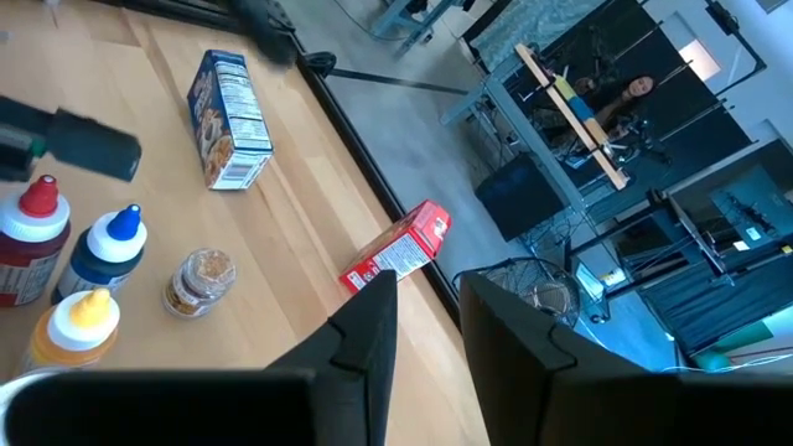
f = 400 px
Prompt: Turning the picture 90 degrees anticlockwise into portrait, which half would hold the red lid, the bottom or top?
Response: bottom

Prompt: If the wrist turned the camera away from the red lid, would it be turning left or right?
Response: right

